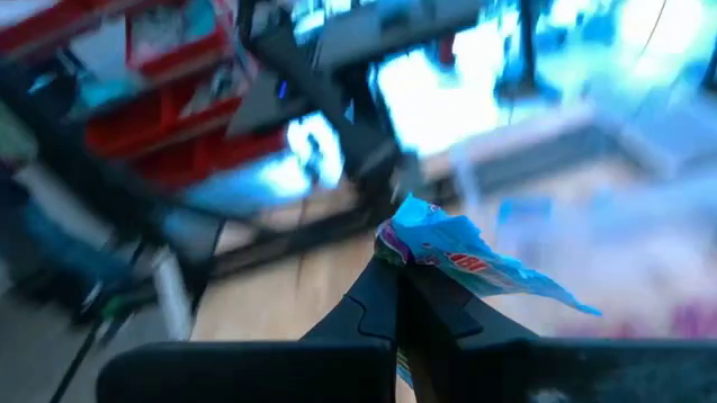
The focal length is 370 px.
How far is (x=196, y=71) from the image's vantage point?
2053mm

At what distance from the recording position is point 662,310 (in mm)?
369

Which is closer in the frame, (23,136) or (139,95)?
(23,136)

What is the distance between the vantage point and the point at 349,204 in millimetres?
665

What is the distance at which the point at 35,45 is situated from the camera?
190.7cm

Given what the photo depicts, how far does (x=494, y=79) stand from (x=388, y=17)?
1829 mm

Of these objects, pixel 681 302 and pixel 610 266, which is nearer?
pixel 681 302

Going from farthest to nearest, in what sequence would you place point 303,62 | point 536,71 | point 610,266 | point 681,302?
point 536,71 → point 303,62 → point 610,266 → point 681,302

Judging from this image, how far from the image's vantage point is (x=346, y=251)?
604 millimetres

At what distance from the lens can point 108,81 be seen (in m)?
2.18

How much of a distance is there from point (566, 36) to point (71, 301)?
3.19m

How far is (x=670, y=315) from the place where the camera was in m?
0.36

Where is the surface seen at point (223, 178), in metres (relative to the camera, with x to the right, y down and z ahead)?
(-0.858, -0.147, 2.346)

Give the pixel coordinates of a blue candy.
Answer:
[472, 258]

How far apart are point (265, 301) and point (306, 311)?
0.285ft

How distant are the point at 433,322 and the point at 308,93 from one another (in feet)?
1.69

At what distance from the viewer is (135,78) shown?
204.1cm

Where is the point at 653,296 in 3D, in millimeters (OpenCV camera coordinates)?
(317, 102, 383)
